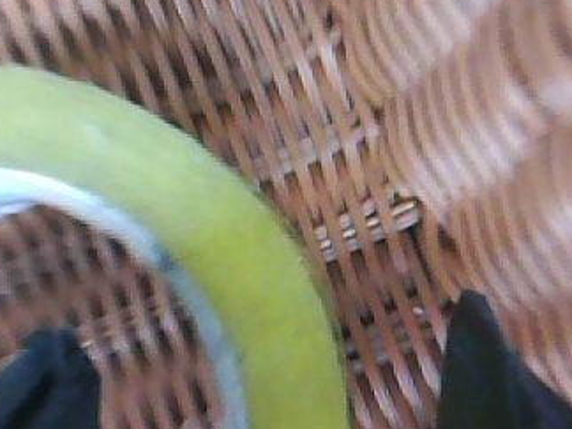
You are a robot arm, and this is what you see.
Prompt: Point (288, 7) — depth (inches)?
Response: 7.1 in

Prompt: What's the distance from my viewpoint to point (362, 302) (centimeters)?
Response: 17.7 cm

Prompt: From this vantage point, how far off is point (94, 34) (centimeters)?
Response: 18.5 cm

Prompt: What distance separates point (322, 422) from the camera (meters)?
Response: 0.129 m

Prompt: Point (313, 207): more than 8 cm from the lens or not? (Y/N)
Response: Y

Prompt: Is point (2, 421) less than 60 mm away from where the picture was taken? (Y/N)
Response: N

